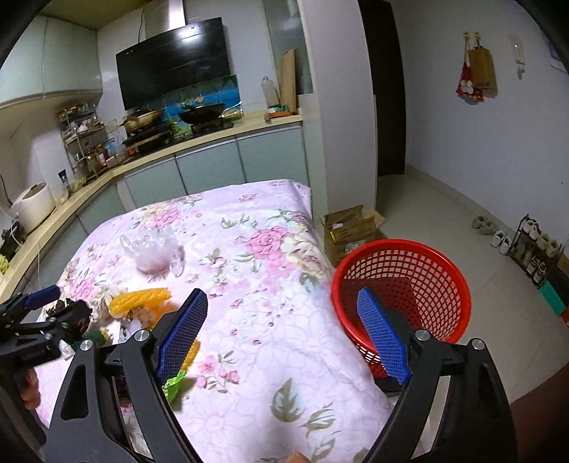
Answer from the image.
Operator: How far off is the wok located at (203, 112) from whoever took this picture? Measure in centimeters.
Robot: approx. 112.1 centimeters
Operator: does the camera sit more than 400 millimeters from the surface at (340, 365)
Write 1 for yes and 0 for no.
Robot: 0
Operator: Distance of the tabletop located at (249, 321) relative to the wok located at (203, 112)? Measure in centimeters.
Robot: approx. 129.5 centimeters
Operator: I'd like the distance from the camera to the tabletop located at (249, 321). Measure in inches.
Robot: approx. 9.3 inches
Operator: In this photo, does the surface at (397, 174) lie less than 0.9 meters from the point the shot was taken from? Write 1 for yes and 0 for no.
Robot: 0
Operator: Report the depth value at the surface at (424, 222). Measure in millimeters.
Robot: approx. 1394 millimeters
